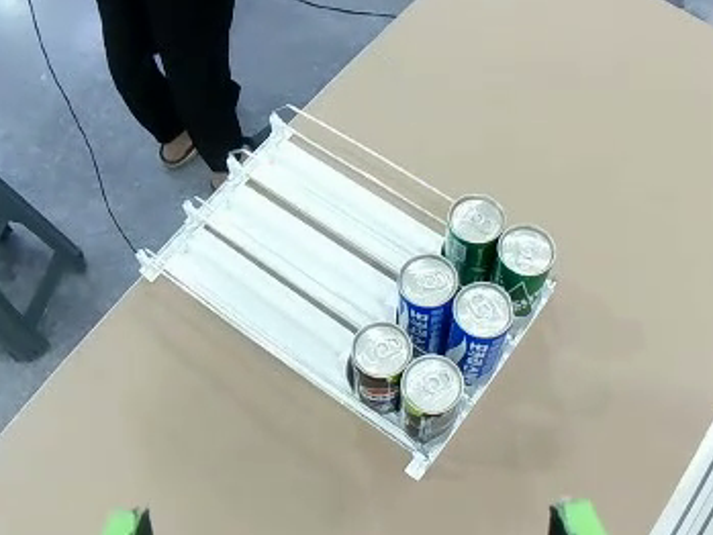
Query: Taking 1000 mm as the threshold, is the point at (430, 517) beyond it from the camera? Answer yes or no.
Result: no
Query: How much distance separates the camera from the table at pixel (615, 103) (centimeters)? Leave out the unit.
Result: 87.9
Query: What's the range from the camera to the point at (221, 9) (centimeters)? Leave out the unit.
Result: 135.2
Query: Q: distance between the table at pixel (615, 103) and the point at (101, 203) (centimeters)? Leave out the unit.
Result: 147.5
